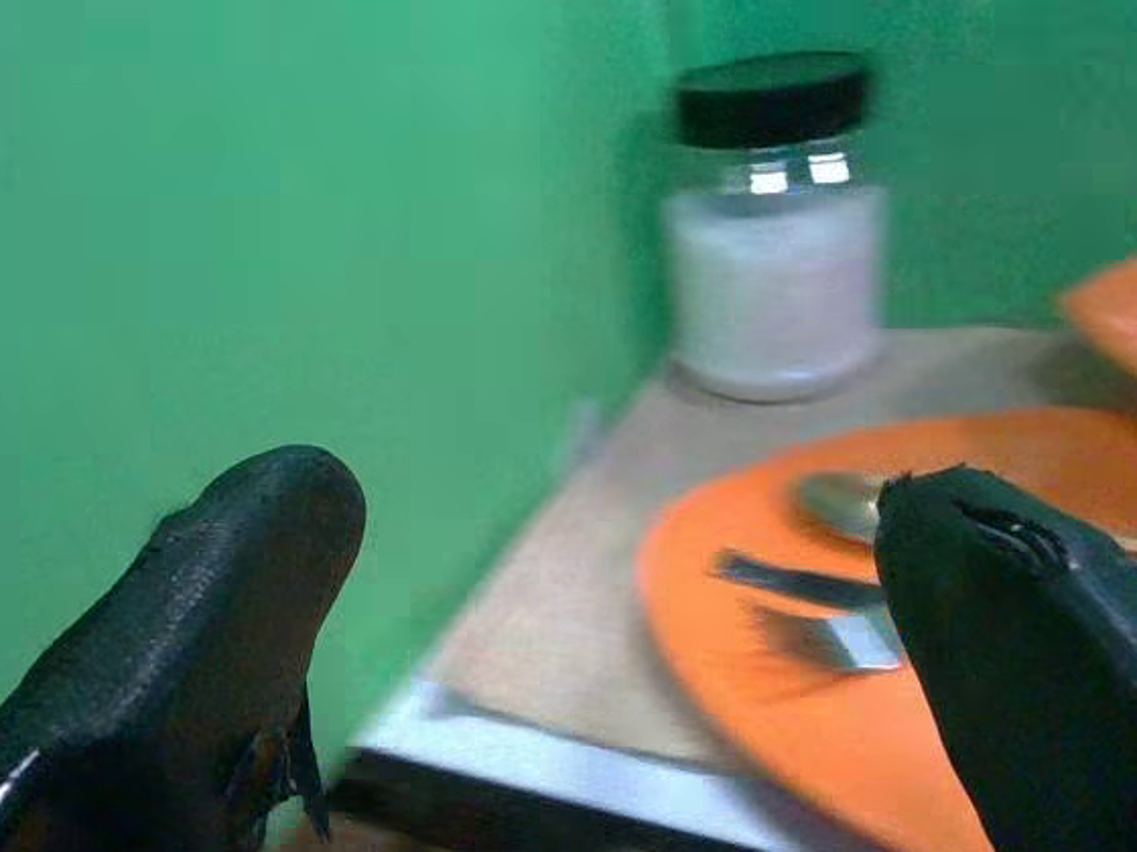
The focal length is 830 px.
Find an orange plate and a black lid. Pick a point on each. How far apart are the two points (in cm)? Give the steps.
Orange plate: at (736, 680), depth: about 26.7 cm
Black lid: at (817, 86), depth: about 36.2 cm
Gap across the image: about 24.0 cm
Depth gap = 36.2 - 26.7 = 9.5 cm
Total distance = sqrt(gap across the image^2 + depth gap^2) = sqrt(24.0^2 + 9.5^2) = 25.8 cm
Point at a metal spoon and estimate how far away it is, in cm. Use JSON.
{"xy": [839, 502], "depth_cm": 33.0}
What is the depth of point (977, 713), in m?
0.077
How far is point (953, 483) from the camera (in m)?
0.088
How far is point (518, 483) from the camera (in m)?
0.361
